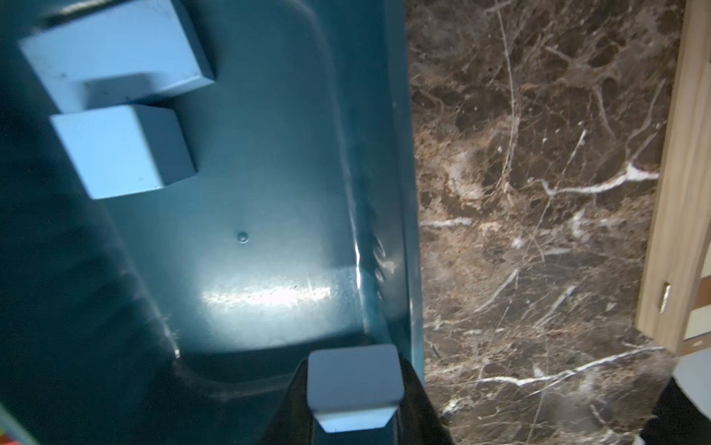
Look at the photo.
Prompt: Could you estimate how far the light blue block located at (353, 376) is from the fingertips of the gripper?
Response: ~21 millimetres

